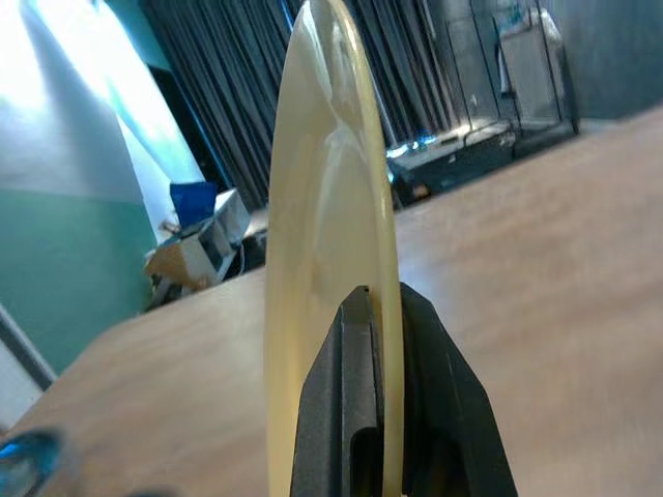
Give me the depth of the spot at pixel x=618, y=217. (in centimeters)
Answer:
37.2
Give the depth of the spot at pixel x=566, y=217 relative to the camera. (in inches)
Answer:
16.3
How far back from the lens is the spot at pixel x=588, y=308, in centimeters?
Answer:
28.2
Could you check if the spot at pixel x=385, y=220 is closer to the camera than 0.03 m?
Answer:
No.
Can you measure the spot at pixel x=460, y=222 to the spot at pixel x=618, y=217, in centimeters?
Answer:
17.1
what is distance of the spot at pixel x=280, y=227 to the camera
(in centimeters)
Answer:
20.2
